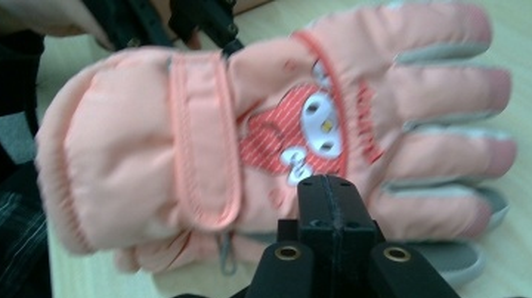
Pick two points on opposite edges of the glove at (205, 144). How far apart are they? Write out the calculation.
Actual span: about 18.4 cm
Endpoints: (37, 161), (493, 115)
Span in pixels = sqrt((493 - 37)^2 + (161 - 115)^2) = 458 px
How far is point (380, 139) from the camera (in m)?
0.124
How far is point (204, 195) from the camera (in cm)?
9.5
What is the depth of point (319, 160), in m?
0.123
